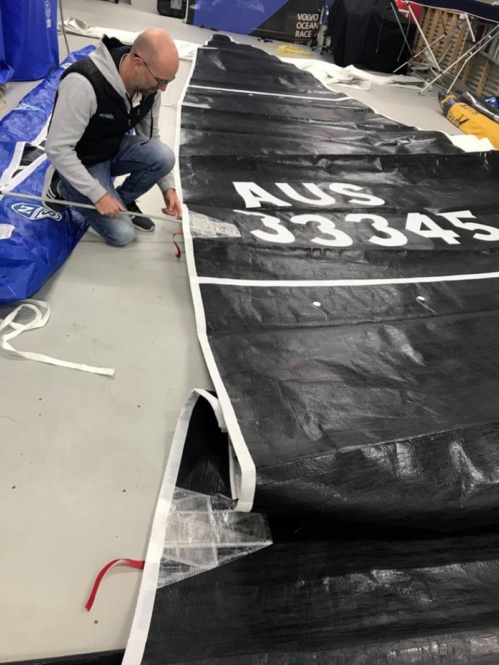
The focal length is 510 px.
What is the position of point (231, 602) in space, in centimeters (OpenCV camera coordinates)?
(-3, 52, 99)

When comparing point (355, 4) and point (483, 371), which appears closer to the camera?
point (483, 371)

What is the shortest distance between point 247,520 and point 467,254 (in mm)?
1566

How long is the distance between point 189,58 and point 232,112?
188 cm

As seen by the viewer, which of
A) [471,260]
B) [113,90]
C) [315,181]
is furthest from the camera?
[315,181]

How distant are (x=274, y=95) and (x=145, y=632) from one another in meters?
3.61

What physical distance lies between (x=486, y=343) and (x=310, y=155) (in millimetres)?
1523

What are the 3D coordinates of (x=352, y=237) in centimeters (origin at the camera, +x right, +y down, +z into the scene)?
(43, -40, 216)

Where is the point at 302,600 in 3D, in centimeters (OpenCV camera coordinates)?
(11, 53, 101)

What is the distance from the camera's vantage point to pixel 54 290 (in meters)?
1.78

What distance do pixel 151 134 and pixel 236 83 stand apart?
206cm

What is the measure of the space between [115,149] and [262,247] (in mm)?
667

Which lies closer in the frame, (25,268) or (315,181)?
(25,268)

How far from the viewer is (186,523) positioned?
3.67ft

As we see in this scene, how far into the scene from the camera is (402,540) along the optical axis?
1.15 meters

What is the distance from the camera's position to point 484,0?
190 inches

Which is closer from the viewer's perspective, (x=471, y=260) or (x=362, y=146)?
(x=471, y=260)

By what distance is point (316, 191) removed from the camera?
2.48 metres

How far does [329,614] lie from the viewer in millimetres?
995

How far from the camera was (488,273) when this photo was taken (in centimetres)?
207

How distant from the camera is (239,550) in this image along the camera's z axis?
1.08 metres

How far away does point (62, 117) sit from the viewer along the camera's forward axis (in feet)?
5.40

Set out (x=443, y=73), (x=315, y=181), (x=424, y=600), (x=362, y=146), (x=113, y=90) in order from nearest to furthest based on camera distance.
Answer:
(x=424, y=600) → (x=113, y=90) → (x=315, y=181) → (x=362, y=146) → (x=443, y=73)
